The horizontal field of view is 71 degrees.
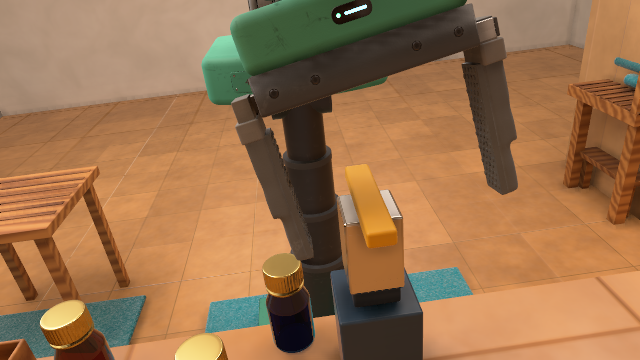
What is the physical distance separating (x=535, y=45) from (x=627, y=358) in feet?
16.933

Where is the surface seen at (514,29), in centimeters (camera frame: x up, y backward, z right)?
(157.5, -466.9, 203.5)

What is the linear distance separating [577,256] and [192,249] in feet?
5.522

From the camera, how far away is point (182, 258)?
207.4 cm

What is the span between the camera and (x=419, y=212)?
7.252 feet

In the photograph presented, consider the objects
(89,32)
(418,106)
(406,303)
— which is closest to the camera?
(406,303)

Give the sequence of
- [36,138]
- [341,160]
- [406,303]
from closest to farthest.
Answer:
[406,303] → [341,160] → [36,138]

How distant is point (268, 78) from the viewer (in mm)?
210

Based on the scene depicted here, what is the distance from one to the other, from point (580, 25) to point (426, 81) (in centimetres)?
186.2

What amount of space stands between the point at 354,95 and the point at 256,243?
2.234m

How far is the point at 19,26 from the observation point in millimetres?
4222

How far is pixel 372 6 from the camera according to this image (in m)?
0.204

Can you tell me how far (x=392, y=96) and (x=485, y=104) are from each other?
3724 millimetres

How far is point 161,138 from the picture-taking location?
11.563 feet

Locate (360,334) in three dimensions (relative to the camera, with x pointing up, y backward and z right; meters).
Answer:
(-0.095, -0.274, 0.025)

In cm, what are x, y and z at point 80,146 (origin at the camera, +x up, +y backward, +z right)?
(26.7, -355.4, -190.8)

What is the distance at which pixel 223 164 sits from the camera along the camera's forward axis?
2.962 meters

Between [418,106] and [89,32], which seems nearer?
[418,106]

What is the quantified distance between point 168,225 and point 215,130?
4.488 feet

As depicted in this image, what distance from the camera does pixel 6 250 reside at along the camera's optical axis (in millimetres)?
1793

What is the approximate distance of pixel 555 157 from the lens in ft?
8.434

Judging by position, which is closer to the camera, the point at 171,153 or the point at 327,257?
the point at 327,257

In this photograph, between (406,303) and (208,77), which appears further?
(208,77)
